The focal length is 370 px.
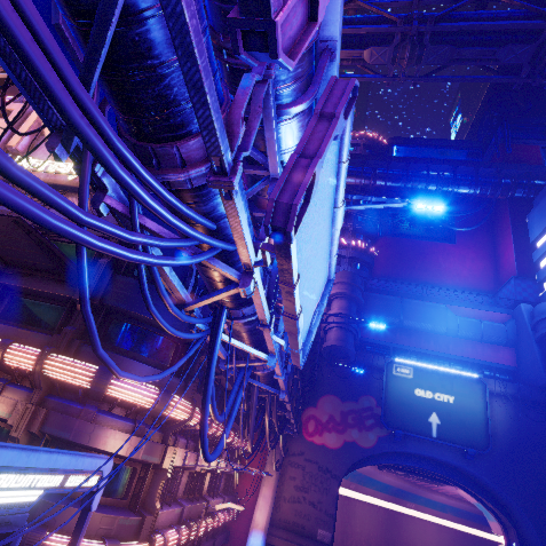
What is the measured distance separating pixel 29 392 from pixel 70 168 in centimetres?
997

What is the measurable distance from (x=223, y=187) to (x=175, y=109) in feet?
3.34

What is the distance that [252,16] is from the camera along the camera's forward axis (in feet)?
7.89

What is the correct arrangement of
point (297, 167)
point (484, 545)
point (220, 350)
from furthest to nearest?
point (484, 545) → point (220, 350) → point (297, 167)

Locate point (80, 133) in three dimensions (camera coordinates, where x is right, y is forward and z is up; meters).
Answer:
(-1.33, 2.34, 0.96)

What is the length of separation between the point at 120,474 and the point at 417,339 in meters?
30.1

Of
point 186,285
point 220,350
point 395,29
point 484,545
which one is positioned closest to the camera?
point 186,285

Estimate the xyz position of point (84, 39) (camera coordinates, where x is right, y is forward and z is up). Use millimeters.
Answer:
(-1784, 3140, 2208)

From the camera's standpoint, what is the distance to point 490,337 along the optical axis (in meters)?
35.8

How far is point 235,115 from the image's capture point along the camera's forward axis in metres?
4.35

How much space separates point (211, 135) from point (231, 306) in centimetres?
524

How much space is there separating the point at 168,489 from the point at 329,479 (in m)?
16.8

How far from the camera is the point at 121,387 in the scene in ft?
41.4

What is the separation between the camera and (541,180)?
47.2m

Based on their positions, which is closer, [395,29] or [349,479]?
[395,29]

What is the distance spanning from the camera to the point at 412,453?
31780 mm

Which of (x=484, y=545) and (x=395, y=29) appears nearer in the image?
(x=395, y=29)

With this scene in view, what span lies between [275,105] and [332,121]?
1267 millimetres

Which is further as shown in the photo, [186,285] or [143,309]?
[143,309]

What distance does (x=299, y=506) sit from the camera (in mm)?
29332

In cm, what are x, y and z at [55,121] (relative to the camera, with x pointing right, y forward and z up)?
(-256, 395, 178)

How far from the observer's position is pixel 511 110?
52.6 m

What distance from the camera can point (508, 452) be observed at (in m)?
30.2
